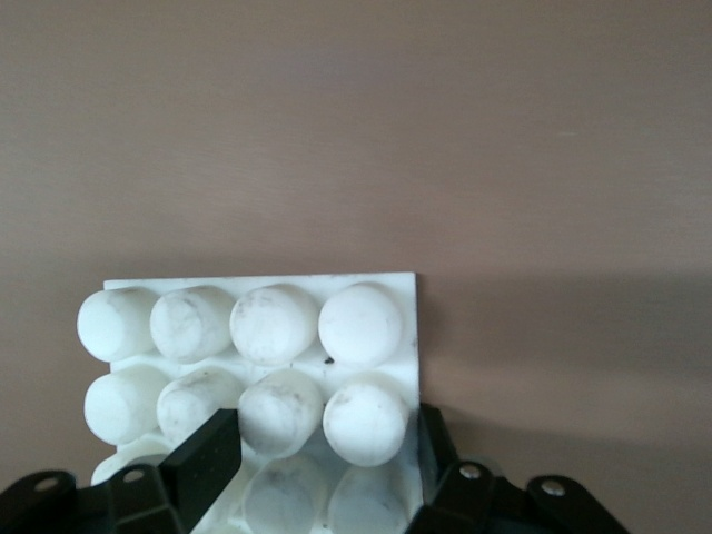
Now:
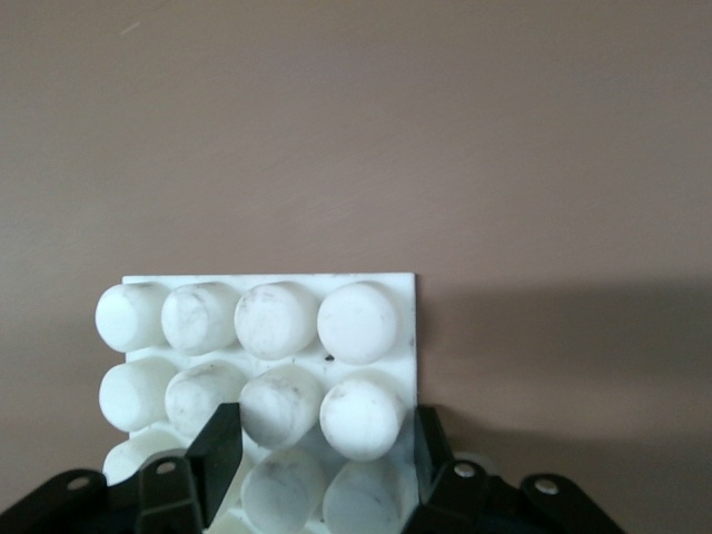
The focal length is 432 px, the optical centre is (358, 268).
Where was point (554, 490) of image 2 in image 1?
on the gripper
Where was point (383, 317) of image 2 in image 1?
moved
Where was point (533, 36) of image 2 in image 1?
out of view
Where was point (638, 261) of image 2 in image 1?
out of view
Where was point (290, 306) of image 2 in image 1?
moved
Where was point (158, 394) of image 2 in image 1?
moved
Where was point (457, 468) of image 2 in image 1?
on the gripper
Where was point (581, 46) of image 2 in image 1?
out of view
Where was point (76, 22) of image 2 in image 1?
out of view
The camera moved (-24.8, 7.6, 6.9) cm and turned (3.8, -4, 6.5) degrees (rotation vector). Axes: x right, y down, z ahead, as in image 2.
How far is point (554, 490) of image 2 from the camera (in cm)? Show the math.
Same point in image 1: it moves with the camera, so can't triangulate
Estimated depth ~ 10.1 cm
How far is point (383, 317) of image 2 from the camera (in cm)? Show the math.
Same point in image 1: it moved, so can't triangulate
Estimated depth ~ 13.2 cm
